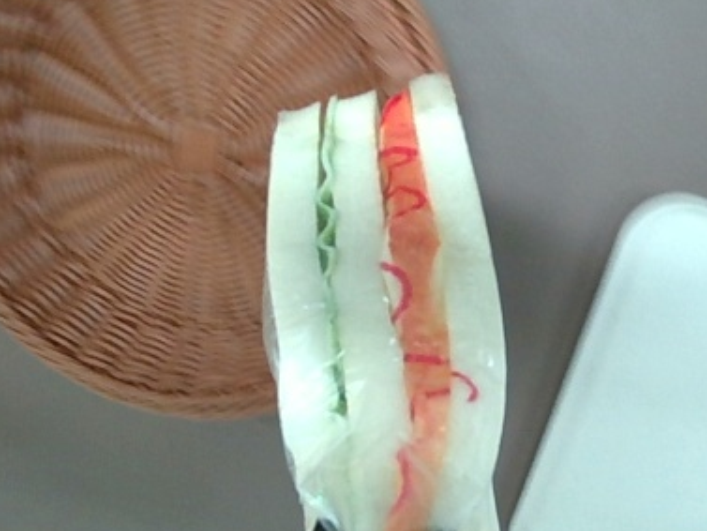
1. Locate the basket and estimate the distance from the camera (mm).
(124,119), 435 mm
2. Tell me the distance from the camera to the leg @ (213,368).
Not found.
